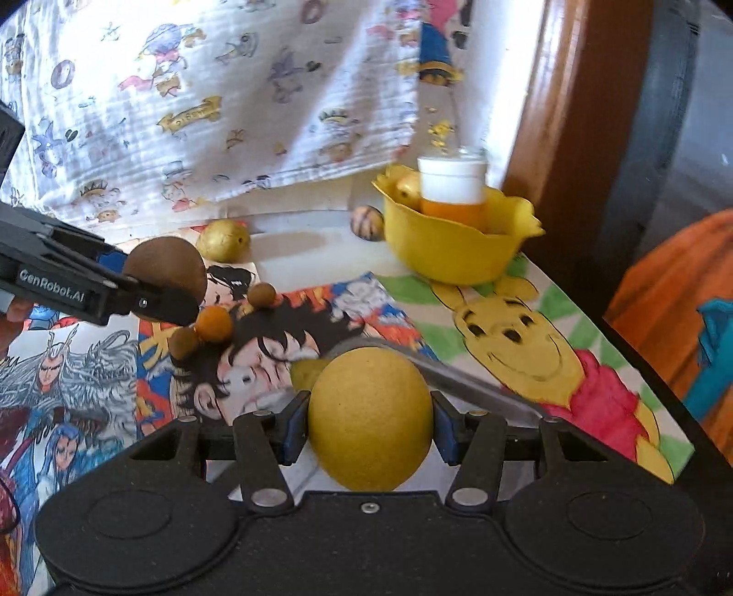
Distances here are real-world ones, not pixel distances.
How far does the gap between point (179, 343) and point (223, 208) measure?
218mm

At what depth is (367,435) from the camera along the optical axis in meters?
0.107

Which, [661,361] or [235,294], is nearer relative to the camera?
[235,294]

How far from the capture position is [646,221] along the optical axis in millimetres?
444

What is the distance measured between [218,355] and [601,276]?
666mm

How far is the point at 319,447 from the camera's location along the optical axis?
113 mm

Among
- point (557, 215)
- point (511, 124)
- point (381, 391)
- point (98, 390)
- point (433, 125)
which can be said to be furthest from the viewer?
point (557, 215)

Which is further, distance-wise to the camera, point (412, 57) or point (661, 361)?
point (661, 361)

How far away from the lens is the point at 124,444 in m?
0.195

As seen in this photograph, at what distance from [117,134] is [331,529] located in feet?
1.322

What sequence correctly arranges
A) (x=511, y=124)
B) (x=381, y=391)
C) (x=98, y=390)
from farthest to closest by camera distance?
1. (x=511, y=124)
2. (x=98, y=390)
3. (x=381, y=391)

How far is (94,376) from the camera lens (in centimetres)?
22.9

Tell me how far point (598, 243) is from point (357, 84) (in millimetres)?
527

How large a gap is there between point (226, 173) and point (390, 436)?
38.5 cm

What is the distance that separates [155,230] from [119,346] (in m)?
0.203

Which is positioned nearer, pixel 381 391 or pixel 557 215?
pixel 381 391

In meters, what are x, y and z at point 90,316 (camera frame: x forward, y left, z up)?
(0.113, 0.122, 0.000)

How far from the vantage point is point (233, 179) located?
37.9 cm

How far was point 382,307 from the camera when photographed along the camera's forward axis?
35.4 centimetres

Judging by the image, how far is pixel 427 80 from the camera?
395 millimetres

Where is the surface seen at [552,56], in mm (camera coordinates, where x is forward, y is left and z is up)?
(318, -251, 357)

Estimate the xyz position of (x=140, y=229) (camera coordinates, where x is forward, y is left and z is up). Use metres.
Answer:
(0.377, 0.310, 0.118)

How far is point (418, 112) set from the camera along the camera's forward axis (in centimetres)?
40.1
